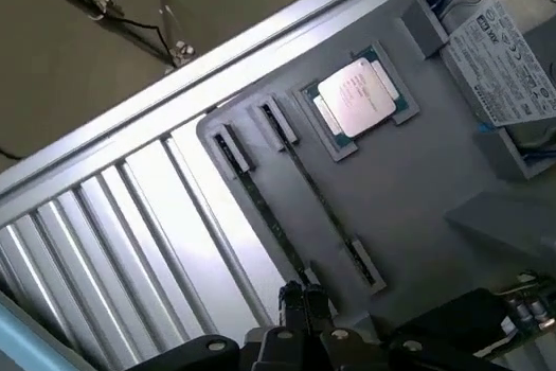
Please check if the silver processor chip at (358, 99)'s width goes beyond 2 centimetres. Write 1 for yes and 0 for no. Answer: 1
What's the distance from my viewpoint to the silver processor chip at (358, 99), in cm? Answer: About 26.8 centimetres
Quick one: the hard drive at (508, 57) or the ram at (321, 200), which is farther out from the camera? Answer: The ram
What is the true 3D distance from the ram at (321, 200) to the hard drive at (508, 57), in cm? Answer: About 13.8 centimetres
